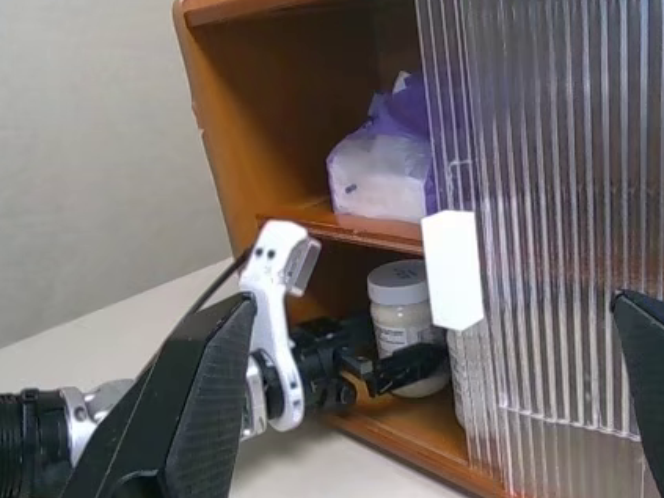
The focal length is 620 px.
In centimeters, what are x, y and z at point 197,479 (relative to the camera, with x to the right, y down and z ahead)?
(-1.7, 2.9, 7.7)

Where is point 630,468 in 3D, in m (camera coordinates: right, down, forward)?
(0.142, 0.105, 0.280)

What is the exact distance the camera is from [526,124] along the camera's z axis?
26.1 centimetres

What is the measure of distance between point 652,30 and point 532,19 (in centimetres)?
4.8

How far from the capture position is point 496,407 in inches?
12.96

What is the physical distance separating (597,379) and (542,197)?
0.089 m

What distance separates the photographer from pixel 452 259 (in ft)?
0.981

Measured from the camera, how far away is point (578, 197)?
0.253 meters

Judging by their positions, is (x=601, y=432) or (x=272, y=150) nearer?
(x=601, y=432)

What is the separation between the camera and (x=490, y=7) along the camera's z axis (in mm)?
257

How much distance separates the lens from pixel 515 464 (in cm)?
33.1

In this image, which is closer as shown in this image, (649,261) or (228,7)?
(649,261)

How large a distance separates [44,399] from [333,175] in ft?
0.733

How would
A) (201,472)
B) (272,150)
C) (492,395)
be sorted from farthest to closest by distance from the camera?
(272,150)
(492,395)
(201,472)

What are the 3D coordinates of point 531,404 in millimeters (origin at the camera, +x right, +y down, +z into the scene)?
(102, 80, 308)

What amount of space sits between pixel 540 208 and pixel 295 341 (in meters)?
0.193

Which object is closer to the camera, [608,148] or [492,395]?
[608,148]

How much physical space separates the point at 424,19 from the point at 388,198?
0.440ft

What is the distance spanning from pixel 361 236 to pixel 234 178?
0.385 feet

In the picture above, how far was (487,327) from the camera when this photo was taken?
31.6 centimetres

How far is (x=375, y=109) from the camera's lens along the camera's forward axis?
0.407 m

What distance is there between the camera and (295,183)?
0.485 metres

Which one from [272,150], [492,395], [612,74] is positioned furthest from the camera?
[272,150]
